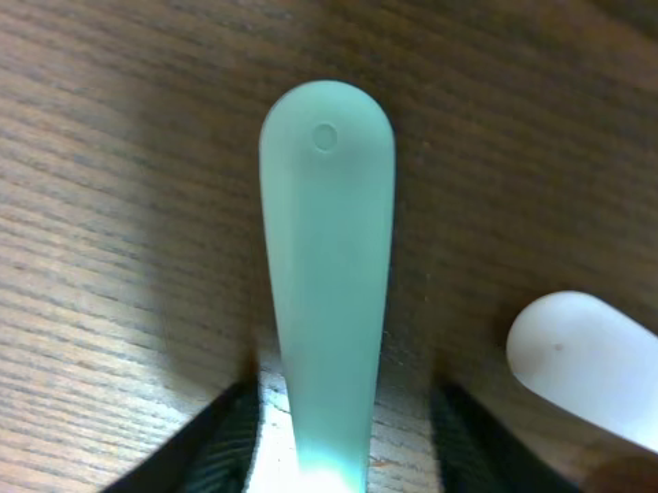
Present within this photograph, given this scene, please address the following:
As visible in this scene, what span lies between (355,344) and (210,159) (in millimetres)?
43

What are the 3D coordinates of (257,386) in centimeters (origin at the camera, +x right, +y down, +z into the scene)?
(-1.5, 3.0, 9.4)

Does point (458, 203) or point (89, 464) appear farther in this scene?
point (89, 464)

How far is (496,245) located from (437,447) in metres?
0.041

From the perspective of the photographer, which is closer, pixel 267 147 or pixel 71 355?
pixel 267 147

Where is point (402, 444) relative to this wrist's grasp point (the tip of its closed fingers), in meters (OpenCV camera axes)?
(0.015, 0.010, 0.003)

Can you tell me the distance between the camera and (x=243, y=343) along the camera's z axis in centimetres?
9.1

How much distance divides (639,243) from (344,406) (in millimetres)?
65

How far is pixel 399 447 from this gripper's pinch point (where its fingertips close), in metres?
0.018

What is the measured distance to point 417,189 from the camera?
0.080m

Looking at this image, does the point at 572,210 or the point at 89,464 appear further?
the point at 89,464

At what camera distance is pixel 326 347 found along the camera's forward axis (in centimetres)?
8.2

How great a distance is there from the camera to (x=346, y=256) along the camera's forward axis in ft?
0.258

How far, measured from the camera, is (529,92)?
75 mm

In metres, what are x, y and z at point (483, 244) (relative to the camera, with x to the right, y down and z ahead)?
(0.029, 0.000, 0.083)

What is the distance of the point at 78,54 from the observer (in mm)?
75

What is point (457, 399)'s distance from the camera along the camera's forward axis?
0.083 m

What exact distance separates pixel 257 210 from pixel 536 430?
77mm

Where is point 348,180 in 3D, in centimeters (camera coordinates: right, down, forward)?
(0.3, -1.1, 7.4)

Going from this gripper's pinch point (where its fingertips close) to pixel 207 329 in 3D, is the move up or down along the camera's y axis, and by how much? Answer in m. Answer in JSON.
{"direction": "up", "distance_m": 0.017}

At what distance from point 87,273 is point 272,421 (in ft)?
0.160

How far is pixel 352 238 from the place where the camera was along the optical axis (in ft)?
0.254

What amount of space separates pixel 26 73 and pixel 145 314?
4.7 centimetres

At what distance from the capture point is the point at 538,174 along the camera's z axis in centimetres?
7.9

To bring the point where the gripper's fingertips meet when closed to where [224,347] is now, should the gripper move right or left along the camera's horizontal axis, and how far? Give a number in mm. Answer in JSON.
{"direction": "left", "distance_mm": 23}
